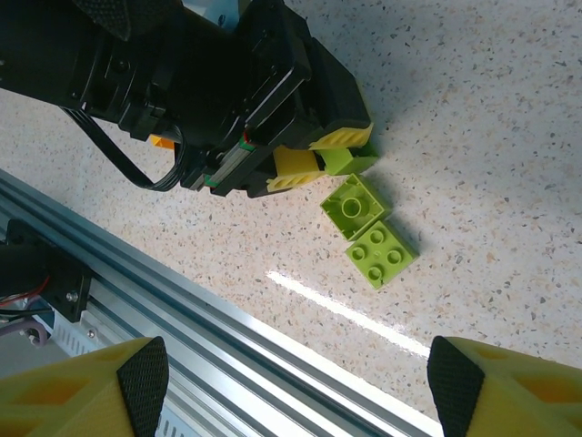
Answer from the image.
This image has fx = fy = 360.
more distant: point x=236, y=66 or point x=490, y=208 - point x=490, y=208
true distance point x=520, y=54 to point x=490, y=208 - 88 mm
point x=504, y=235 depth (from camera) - 203 mm
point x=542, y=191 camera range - 193 mm
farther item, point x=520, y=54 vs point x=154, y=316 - point x=154, y=316
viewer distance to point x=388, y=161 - 236 mm
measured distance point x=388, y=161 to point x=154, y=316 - 275 mm
